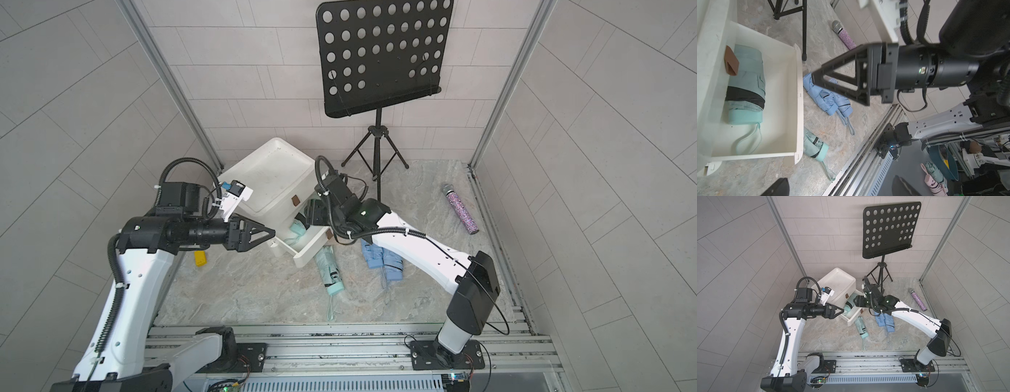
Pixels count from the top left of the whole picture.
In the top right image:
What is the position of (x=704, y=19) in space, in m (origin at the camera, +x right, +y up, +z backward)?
(-0.159, 0.078, -0.129)

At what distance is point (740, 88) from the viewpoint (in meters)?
0.225

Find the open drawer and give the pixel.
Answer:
(799, 99)

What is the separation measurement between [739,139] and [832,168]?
273mm

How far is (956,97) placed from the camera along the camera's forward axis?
0.712 metres

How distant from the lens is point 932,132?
1.576 feet

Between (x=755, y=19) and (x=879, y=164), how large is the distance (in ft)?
2.270

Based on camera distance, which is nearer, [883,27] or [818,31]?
[883,27]

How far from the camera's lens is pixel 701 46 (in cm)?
12.0

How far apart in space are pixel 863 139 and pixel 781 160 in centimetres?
33.7

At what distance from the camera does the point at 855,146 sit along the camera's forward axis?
0.512 metres

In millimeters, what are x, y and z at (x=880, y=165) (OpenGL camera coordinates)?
(113, -275, -550)

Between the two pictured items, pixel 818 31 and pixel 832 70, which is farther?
pixel 818 31

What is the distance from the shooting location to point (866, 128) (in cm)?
59.8

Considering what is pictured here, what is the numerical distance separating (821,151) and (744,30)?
0.332m

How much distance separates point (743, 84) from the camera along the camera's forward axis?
230 mm

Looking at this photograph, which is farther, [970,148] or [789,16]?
[970,148]

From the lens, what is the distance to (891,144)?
2.011ft
